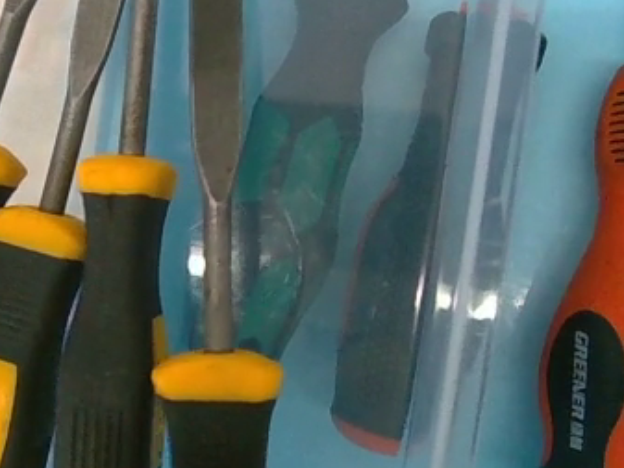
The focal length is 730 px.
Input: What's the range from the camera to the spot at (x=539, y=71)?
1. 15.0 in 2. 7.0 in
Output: 2
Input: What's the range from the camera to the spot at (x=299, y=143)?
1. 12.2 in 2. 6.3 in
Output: 2
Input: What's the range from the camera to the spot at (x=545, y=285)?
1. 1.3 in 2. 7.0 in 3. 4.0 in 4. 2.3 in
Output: 2
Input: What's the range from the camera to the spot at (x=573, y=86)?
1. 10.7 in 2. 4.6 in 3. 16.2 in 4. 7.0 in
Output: 4
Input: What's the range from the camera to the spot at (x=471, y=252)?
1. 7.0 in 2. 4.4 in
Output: 1
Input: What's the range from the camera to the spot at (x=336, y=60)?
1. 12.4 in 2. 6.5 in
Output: 2
